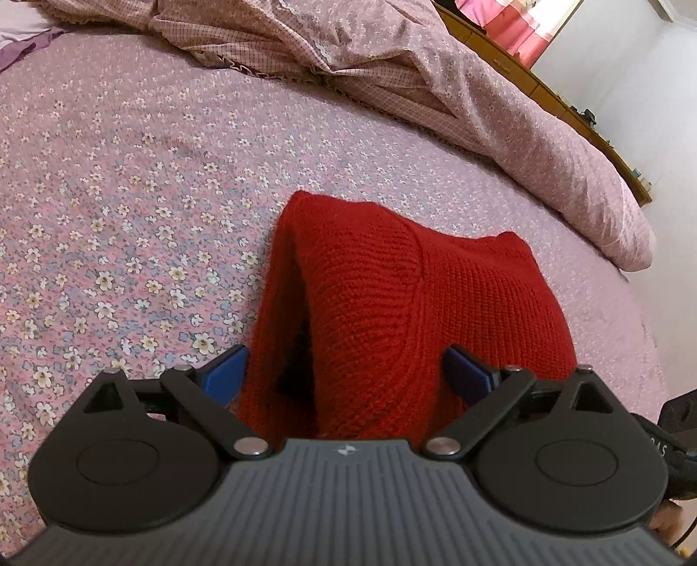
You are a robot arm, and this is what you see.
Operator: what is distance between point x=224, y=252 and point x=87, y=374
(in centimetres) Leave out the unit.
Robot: 11.6
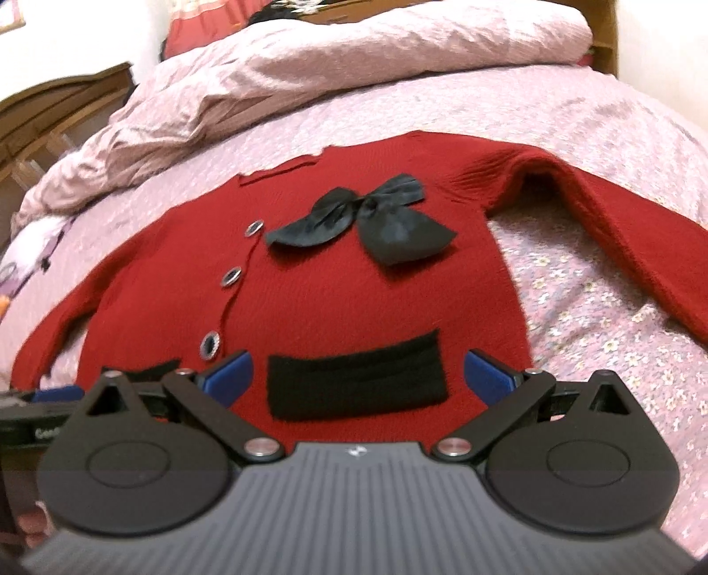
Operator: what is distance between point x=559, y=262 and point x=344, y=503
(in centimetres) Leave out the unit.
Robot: 22.9
